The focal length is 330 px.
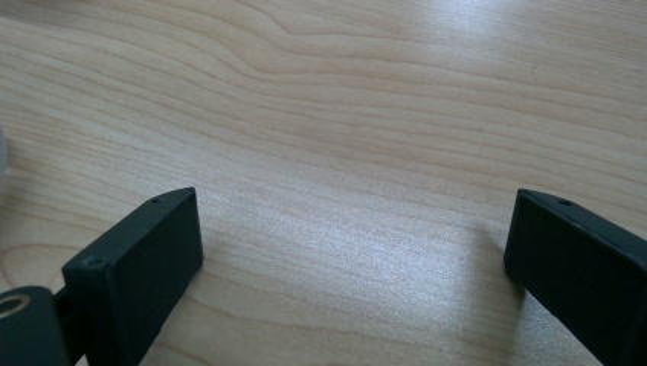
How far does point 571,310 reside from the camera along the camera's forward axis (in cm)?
6.8

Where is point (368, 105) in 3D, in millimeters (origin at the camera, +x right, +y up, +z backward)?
(17, 29, -127)

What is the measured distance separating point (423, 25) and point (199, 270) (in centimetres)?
13.6

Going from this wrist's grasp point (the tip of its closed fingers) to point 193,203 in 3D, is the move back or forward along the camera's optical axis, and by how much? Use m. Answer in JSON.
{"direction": "back", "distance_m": 0.031}

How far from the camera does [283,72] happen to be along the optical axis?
135 mm

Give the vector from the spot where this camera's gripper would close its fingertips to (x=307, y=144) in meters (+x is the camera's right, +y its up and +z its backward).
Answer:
(-0.014, 0.020, -0.007)

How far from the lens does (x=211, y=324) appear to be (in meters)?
0.09

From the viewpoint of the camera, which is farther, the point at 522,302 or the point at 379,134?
the point at 379,134

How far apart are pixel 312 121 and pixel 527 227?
7.7 cm

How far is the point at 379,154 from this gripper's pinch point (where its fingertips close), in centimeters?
2.0

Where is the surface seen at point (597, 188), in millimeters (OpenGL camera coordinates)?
(93, -2, -112)

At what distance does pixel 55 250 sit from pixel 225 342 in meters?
0.06

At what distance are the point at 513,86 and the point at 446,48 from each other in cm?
3.2

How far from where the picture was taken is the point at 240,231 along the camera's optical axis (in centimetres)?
10.5

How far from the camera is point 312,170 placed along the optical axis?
11.5 centimetres

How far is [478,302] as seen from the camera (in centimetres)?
9.5

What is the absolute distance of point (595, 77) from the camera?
134 millimetres

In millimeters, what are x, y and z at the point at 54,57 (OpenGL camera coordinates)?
(-114, 53, -140)

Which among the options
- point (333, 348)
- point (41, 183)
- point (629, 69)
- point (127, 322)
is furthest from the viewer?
point (629, 69)

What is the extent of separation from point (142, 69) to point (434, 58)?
12.1 cm

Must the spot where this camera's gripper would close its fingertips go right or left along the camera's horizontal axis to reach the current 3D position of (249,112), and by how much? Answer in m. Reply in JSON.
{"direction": "left", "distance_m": 0.037}

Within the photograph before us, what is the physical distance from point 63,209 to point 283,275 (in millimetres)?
76

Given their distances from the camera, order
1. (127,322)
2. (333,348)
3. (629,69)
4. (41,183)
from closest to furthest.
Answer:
(127,322), (333,348), (41,183), (629,69)

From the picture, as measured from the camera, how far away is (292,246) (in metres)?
0.10

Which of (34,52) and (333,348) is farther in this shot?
(34,52)

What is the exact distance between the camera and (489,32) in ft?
0.48

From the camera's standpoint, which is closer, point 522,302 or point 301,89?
point 522,302
